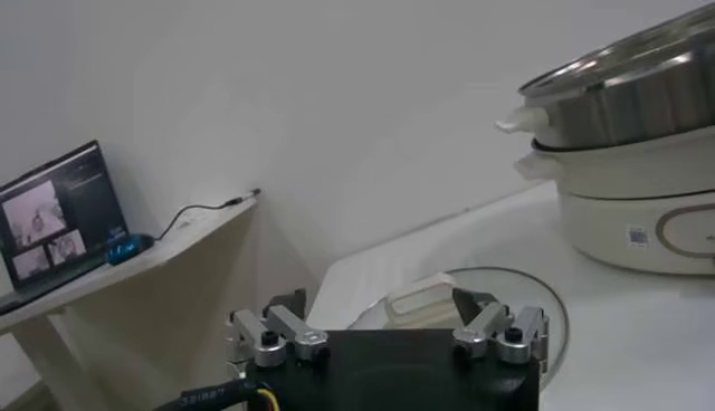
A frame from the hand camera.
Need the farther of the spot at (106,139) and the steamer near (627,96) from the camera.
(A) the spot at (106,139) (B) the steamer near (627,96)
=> A
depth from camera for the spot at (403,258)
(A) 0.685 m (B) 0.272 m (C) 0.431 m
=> A
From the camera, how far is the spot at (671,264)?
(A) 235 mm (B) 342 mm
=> B
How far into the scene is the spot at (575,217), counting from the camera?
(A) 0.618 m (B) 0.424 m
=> B
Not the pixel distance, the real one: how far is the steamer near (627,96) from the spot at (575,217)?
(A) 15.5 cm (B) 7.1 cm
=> A
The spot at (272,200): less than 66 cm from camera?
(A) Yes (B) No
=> B
